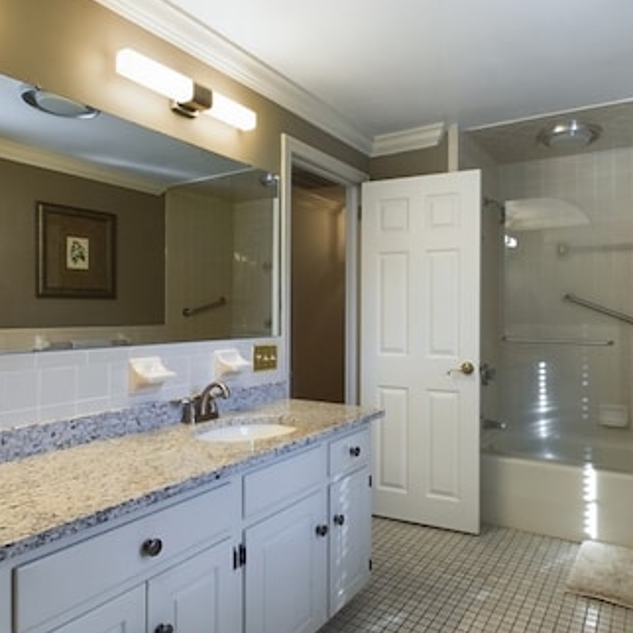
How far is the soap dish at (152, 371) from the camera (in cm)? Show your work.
Edges: (128, 373), (175, 373)
Physical size ≈ 16.4 cm
Apparent size = 175 - 128 = 47 px
Focal length ≈ 510 px
Depth = focal length × physical size / apparent size = 510 × 16.4 / 47 = 178.0 cm
